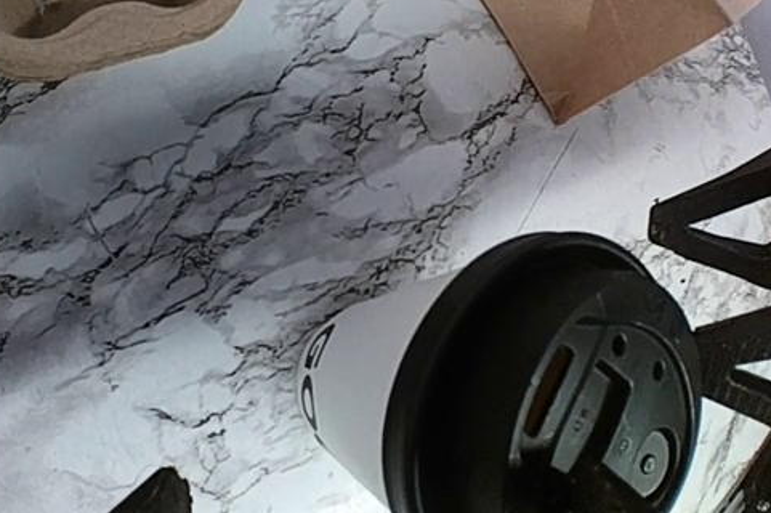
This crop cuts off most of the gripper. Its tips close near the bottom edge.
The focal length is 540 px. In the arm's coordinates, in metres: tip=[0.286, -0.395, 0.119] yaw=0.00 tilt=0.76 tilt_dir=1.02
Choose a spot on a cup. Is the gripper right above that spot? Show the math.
Cup: at (465, 388)
Where the gripper would land: (378, 497)
Error right in the image ~ 0.014 m
Error up in the image ~ 0.021 m
Image right, in the arm's axes = (cos(yaw), sin(yaw)) = (cos(0.00), sin(0.00)) = (1.000, 0.000)
Image up, in the arm's axes = (-sin(yaw), cos(yaw)) = (0.000, 1.000)
Move = error right * image right + error up * image up = 0.014 * (1.000, 0.000) + 0.021 * (0.000, 1.000) = (0.014, 0.021) m
Target = tip + move = (0.286, -0.395) + (0.014, 0.021) = (0.300, -0.374) m
Length of the move = sqrt(0.014**2 + 0.021**2) = 0.025 m
Lined up (within 0.02 m)? 0.025 >= 0.02, so no
